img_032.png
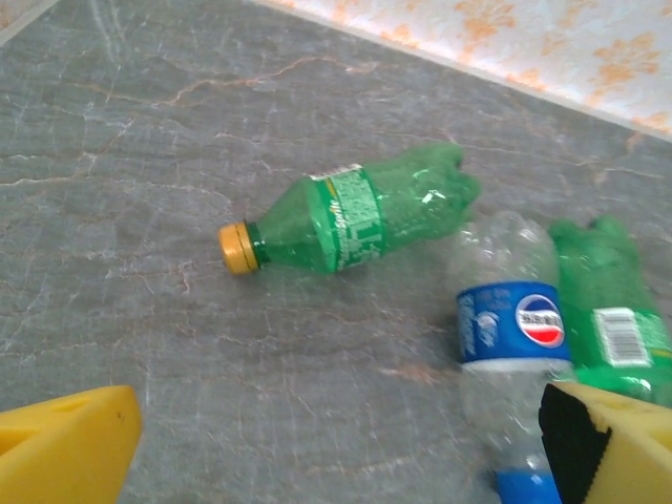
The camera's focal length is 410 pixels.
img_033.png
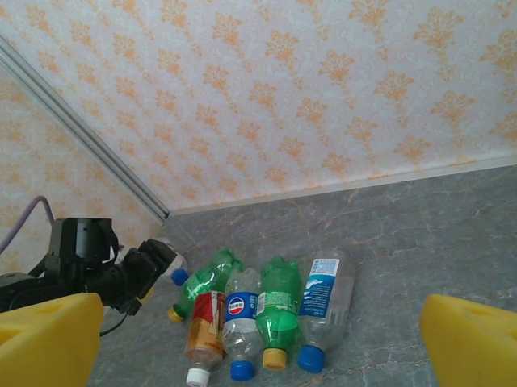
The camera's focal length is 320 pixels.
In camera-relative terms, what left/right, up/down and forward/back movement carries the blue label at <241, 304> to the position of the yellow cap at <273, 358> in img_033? 5 cm to the right, 4 cm down and 7 cm back
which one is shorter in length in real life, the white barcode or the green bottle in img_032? the white barcode
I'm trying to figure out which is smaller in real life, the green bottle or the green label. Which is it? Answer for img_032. the green label
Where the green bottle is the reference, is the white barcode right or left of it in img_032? right
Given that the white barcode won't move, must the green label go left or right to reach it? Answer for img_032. right
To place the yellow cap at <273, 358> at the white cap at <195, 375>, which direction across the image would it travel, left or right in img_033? left
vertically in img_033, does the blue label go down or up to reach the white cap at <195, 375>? down
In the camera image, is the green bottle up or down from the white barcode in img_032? up
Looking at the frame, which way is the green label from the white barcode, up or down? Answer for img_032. up
